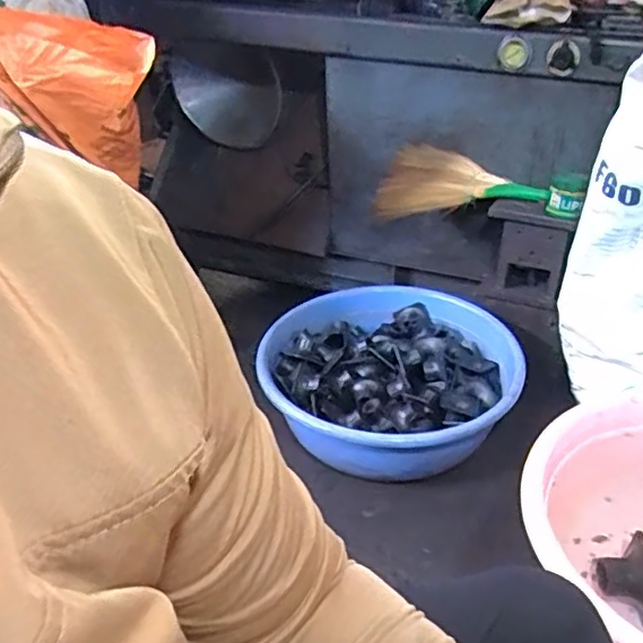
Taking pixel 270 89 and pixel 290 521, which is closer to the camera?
pixel 290 521

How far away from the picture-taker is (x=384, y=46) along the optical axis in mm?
1672

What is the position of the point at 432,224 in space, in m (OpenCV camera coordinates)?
(0.305, -0.265, 1.762)

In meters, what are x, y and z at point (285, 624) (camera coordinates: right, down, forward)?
(-0.016, 0.139, 0.296)

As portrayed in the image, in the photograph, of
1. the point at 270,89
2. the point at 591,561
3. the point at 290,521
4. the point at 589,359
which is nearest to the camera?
the point at 290,521

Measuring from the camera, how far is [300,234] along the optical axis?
7.352 feet

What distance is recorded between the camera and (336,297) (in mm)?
1854

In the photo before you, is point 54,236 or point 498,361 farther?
point 498,361

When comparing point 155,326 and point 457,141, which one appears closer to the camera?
point 155,326

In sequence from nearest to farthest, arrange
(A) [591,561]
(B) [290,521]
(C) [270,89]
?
(B) [290,521] < (A) [591,561] < (C) [270,89]

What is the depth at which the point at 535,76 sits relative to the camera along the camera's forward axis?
61.32 inches

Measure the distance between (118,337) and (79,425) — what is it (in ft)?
0.088

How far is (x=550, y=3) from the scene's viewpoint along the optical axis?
4.910 ft

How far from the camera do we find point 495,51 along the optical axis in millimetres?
1565

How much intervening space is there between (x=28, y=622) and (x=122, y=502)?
41 millimetres

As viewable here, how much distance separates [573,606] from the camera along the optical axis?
1.601 feet

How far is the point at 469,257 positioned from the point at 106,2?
1308 millimetres

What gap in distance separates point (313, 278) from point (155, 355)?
1.897 metres

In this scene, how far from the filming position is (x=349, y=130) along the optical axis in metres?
1.841

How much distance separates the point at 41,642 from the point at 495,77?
5.444 feet

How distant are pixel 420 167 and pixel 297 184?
62.9 centimetres

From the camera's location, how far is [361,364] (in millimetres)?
1552

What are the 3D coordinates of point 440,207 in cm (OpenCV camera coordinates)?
(30.5, -29.1, 165.0)
